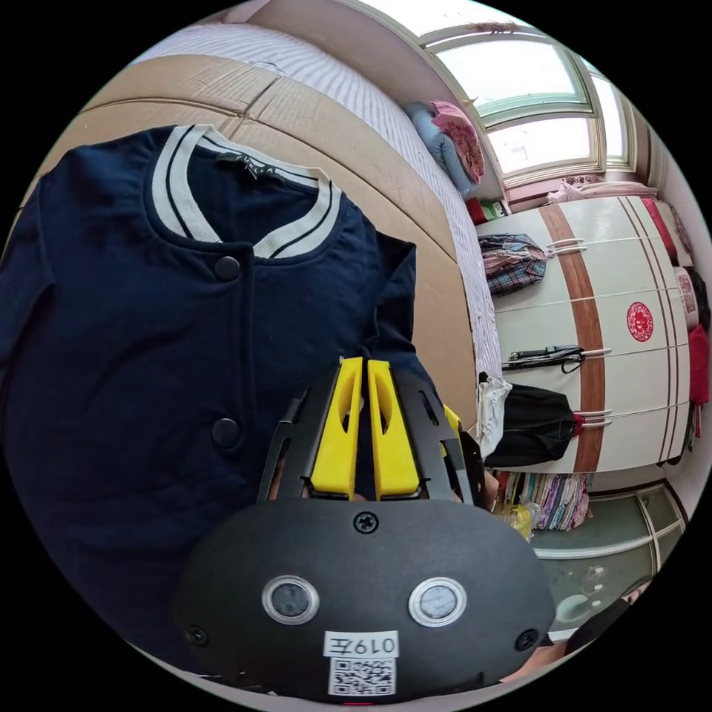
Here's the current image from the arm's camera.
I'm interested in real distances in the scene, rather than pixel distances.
The direct distance between point 420,188 and point 277,218 works out to 69 centimetres.
Point 206,507 has a depth from the camera of 12 centimetres.
The depth of point 277,218 is 20 centimetres.
A string stretched from point 515,363 to point 219,288 would measure 257 centimetres.
The distance between the lens and point 219,288 is 15 centimetres.
A string stretched from point 206,507 to point 349,314 would measure 27 centimetres.
Seen from the camera, point 515,363 lies further off than point 190,452 by about 182 centimetres.
